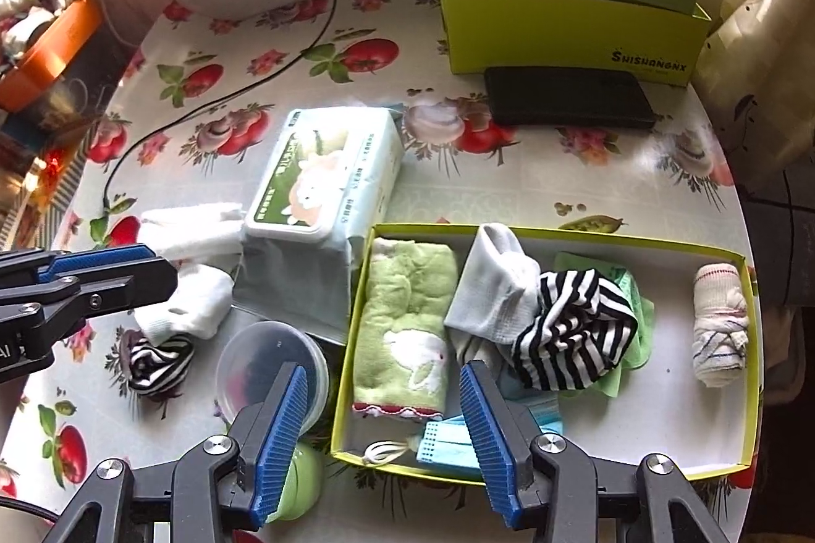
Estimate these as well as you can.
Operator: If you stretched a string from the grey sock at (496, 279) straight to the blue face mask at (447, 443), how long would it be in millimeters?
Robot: The vector from the grey sock at (496, 279) to the blue face mask at (447, 443) has a length of 93 mm.
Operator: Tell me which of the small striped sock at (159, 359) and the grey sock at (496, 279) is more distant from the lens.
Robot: Between the small striped sock at (159, 359) and the grey sock at (496, 279), the more distant from the lens is the small striped sock.
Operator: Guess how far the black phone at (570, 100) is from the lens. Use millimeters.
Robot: The z-distance from the camera to the black phone at (570, 100) is 288 mm.
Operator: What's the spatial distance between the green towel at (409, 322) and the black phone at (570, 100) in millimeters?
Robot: A straight line from the green towel at (409, 322) to the black phone at (570, 100) would be 250 mm long.
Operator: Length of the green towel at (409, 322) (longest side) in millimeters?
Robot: A ruler laid along the green towel at (409, 322) would read about 106 mm.
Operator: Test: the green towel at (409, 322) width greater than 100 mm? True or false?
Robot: False.
